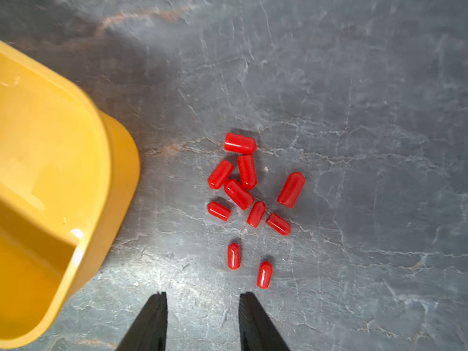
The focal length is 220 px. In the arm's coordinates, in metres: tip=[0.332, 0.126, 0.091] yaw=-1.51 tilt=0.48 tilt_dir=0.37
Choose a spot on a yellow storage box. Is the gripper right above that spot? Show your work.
Yellow storage box: pixel (15, 167)
Spot straight below the gripper: (220, 252)
Offset right in the image ≈ -0.188 m
Offset up in the image ≈ 0.065 m
Image right, in the arm's axes = (cos(yaw), sin(yaw)) = (cos(-1.51), sin(-1.51)) = (0.061, -0.998)
Image up, in the arm's axes = (-sin(yaw), cos(yaw)) = (0.998, 0.061)
Move = offset right × image right + offset up × image up = -0.188 × (0.061, -0.998) + 0.065 × (0.998, 0.061) = (0.053, 0.192) m
Goal = tip + move = (0.332, 0.126) + (0.053, 0.192) = (0.385, 0.318) m
Distance to move = √(0.053² + 0.192²) = 0.199 m
Lined up (within 0.02 m)? 0.199 ≥ 0.02, so no
